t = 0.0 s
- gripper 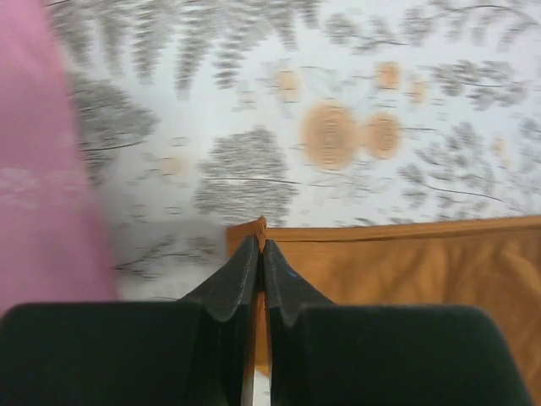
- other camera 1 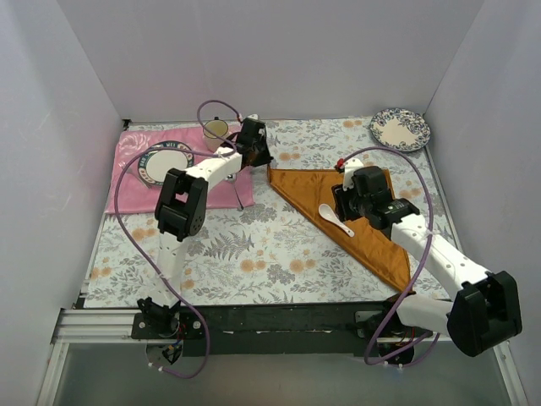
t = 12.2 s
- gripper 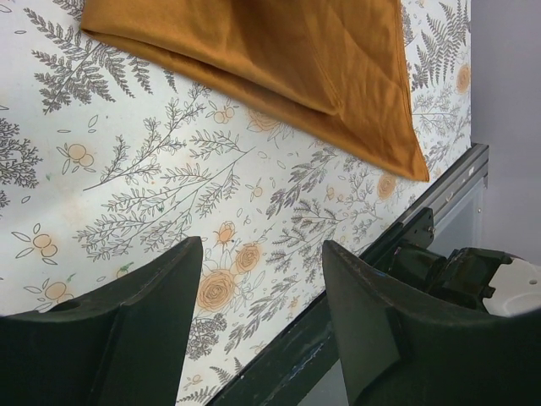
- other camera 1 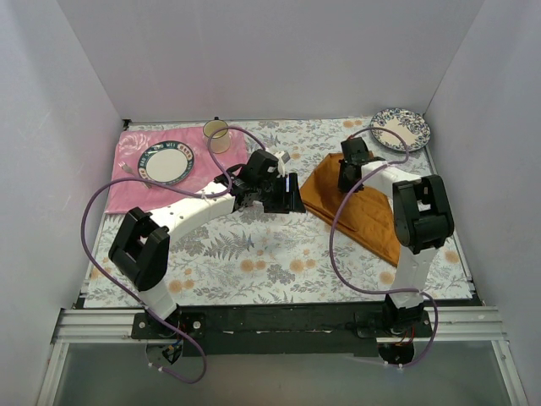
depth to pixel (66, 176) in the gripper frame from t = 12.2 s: 20.8 cm
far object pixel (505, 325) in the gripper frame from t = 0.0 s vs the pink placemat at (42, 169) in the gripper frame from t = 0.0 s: pixel (505, 325) in the gripper frame from t = 0.0 s
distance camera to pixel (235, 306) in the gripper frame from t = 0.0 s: 7.5 cm
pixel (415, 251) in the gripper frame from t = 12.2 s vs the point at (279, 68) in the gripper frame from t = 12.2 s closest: the point at (279, 68) in the gripper frame from t = 12.2 s
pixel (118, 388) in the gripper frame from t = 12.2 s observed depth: 7.0 cm
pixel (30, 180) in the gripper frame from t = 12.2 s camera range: 19.7 cm
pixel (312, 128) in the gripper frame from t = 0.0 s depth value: 19.5 cm
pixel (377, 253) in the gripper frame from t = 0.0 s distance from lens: 23.0 cm
